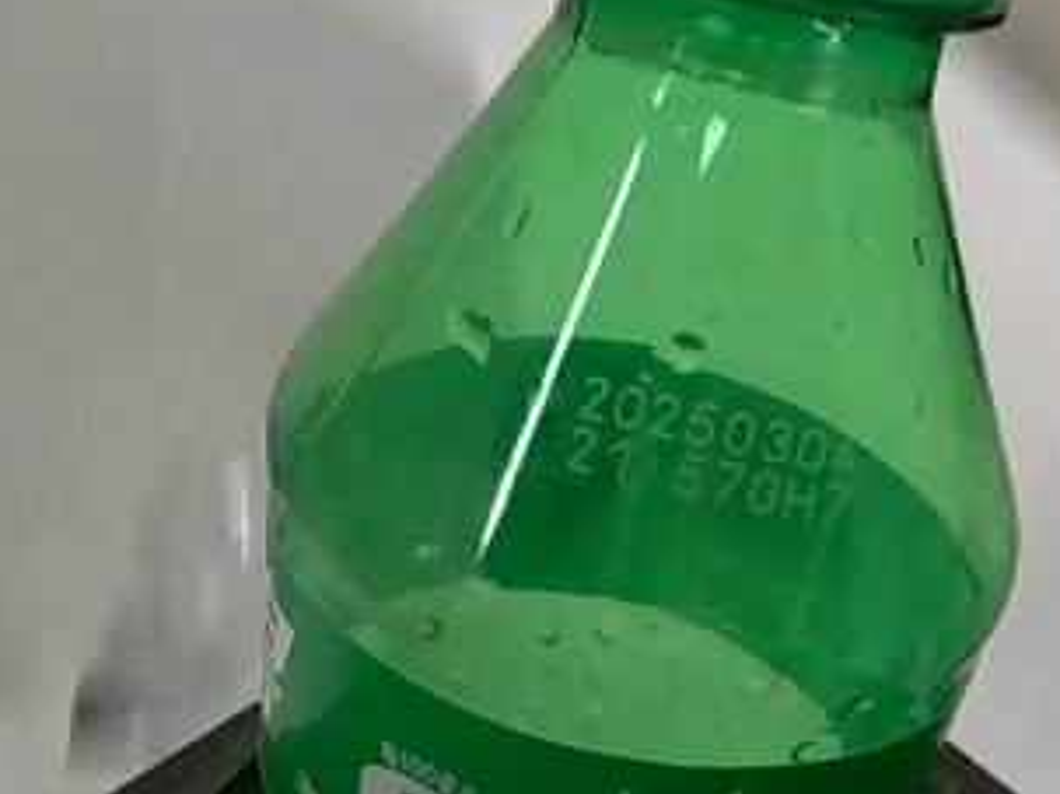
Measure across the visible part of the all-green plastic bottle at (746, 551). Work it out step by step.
Actual size ≈ 5.5 cm
Endpoints: (271, 521), (1015, 569)
Apparent size = √((1015 − 271)² + (569 − 521)²) = 746 px
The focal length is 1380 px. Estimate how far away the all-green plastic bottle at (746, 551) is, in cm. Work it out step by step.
Distance = focal length × actual size ÷ apparent size = 1380 × 5.5 ÷ 746 = 10.2 cm
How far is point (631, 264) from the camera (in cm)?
8.6
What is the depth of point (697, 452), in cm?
8.8
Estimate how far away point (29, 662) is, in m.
0.492
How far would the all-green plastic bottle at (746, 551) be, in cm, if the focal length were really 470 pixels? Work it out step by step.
Distance = focal length × actual size ÷ apparent size = 470 × 5.5 ÷ 746 = 3.5 cm
